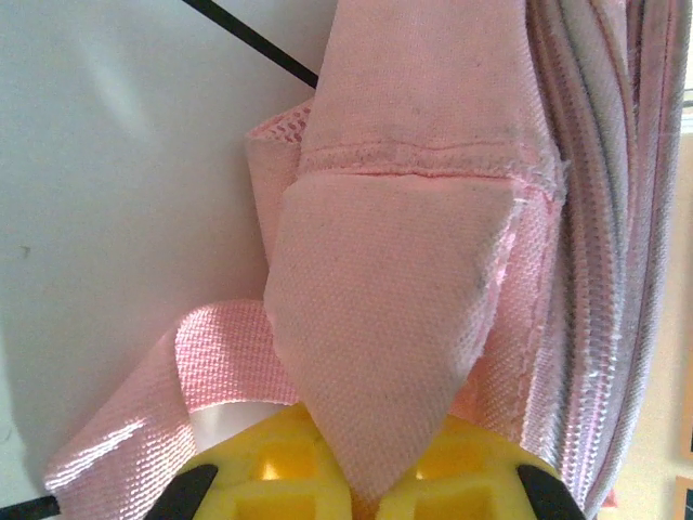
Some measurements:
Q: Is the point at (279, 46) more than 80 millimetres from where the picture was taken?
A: Yes
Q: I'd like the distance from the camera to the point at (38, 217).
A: 69 millimetres
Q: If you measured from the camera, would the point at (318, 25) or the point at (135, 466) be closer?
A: The point at (135, 466)
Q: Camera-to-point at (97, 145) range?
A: 75 millimetres
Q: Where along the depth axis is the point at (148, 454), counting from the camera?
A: 86 millimetres
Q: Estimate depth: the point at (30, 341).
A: 70 millimetres
